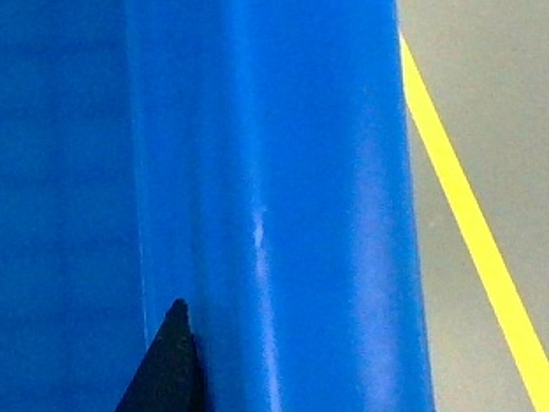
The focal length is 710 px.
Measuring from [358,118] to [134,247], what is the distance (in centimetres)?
15.6

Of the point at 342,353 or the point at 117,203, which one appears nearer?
the point at 342,353

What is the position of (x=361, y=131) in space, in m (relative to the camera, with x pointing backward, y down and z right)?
(-0.064, -0.007, 0.008)

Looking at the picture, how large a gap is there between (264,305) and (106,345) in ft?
0.508

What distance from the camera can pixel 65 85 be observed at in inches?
8.42

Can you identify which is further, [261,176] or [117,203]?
[117,203]

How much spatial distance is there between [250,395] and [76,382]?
0.154 meters

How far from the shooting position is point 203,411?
0.077m

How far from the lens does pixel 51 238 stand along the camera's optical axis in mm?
208

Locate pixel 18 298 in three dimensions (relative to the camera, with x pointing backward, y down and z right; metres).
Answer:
(-0.204, 0.027, -0.076)

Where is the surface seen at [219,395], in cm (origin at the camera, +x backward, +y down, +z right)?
(-7.3, 1.9, -0.6)

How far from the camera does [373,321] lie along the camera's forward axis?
0.209ft

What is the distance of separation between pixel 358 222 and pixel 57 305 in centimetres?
16.1

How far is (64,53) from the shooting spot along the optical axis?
21.5 cm

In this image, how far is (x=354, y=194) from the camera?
2.52 inches

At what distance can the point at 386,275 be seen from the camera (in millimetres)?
64

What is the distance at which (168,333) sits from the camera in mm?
88

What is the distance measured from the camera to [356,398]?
63 millimetres

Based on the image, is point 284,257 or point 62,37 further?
point 62,37

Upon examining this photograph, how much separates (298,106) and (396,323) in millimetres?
21
